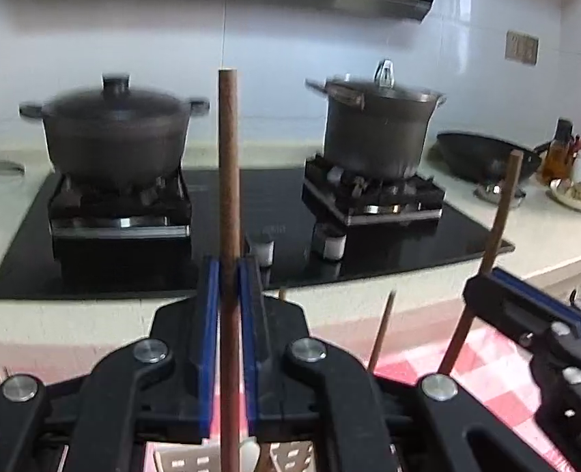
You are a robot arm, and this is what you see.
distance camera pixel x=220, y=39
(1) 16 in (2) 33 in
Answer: 2
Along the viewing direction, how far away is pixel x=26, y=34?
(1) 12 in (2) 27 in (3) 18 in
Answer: 2
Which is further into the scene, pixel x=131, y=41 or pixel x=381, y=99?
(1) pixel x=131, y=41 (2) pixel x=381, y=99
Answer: 1
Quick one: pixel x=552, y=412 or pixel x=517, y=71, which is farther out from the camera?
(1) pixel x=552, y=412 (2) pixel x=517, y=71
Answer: 2
